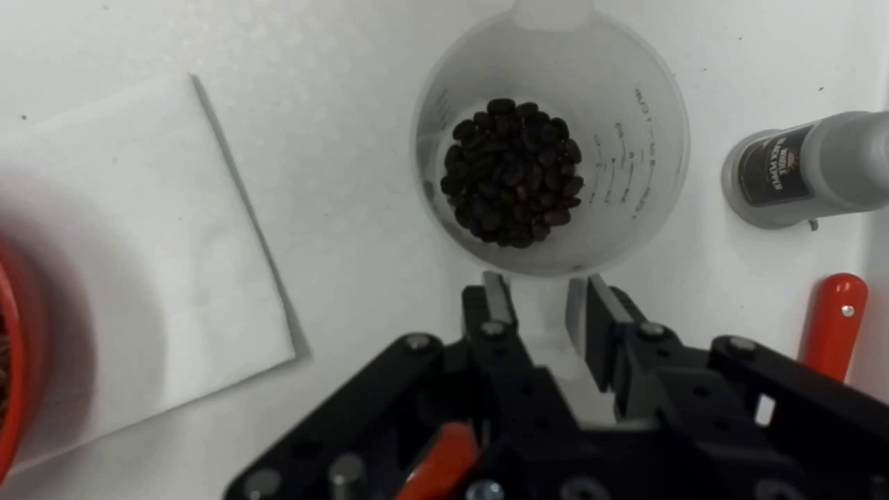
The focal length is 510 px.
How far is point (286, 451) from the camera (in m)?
0.09
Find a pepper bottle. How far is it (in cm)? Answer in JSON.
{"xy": [778, 176], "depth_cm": 21.5}
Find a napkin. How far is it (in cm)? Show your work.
Pixel: (167, 278)
Endpoints: (48, 119), (159, 414)
Size in pixels = √((159 − 48)² + (414 − 119)²) = 315 px
Real size ≈ 14.7 cm
Depth = focal length × real size / size in pixels = 510 × 14.7 / 315 = 23.8 cm
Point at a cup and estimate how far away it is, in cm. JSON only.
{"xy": [628, 222], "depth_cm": 17.7}
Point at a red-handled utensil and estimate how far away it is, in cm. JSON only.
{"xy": [837, 320], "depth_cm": 24.0}
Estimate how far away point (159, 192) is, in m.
0.24
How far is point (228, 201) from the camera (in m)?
0.24
